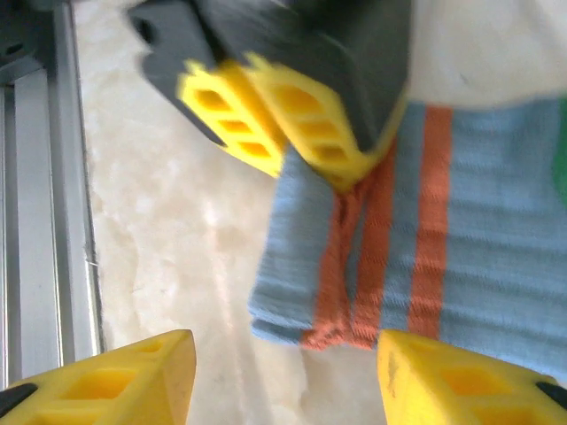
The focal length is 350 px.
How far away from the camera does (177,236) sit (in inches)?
6.01

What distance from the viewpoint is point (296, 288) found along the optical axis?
102mm

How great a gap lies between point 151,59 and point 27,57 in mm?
165

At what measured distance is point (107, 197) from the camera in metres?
0.167

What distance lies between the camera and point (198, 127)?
10.6 cm

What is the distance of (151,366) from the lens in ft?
0.230

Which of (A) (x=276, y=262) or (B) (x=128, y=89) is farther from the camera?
(B) (x=128, y=89)

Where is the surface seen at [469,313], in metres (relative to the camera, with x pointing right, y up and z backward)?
(0.063, -0.033, -0.116)

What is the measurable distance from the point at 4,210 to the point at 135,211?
0.078 metres

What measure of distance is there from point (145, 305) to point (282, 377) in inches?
2.57

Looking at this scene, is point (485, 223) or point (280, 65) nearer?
point (280, 65)

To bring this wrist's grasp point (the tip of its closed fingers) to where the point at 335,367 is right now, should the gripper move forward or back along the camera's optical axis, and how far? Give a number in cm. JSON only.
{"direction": "forward", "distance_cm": 3.3}

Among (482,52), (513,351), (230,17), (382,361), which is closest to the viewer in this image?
(230,17)

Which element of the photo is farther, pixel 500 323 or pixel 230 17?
pixel 500 323

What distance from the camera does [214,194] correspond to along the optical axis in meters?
0.154

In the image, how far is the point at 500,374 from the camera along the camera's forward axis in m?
0.067

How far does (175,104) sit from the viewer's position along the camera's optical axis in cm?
9.8

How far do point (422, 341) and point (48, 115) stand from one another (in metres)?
0.211

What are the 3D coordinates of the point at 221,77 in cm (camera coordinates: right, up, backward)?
(-1.4, 3.2, -8.0)

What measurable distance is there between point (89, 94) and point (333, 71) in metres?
0.168

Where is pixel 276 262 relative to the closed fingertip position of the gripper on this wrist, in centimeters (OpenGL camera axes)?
(-0.3, 2.2, -1.1)

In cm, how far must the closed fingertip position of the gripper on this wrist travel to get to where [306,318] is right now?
1.1

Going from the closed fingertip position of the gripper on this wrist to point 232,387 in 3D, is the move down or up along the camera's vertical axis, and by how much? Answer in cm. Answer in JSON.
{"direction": "down", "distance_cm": 3.0}

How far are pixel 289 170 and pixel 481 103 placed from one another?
0.089 meters

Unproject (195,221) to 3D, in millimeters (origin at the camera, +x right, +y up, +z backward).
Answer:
(-39, -2, -153)

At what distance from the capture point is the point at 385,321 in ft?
0.394

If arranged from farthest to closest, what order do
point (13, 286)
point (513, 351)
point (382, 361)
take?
point (13, 286) → point (513, 351) → point (382, 361)
